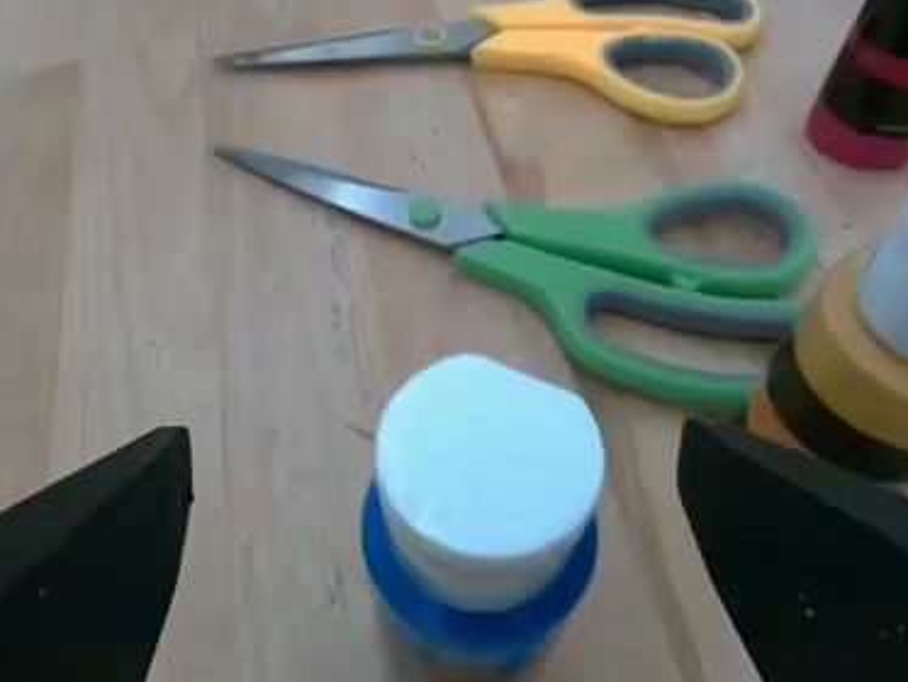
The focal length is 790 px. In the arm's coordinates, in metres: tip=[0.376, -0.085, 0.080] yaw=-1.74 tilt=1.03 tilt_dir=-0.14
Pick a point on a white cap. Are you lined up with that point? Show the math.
White cap: at (485, 507)
Going straight down, the gripper lands at: (430, 448)
Error right in the image ~ 0.006 m
Error up in the image ~ -0.015 m
Image right, in the arm's axes = (cos(yaw), sin(yaw)) = (cos(-1.74), sin(-1.74)) = (-0.168, -0.986)
Image up, in the arm's axes = (-sin(yaw), cos(yaw)) = (0.986, -0.168)
Move = error right * image right + error up * image up = 0.006 * (-0.168, -0.986) + (-0.015) * (0.986, -0.168) = (-0.016, -0.003) m
Goal = tip + move = (0.376, -0.085) + (-0.016, -0.003) = (0.360, -0.088) m
Distance to move = sqrt((-0.016)**2 + (-0.003)**2) = 0.016 m
Lined up (within 0.02 m)? 0.016 < 0.02, so yes
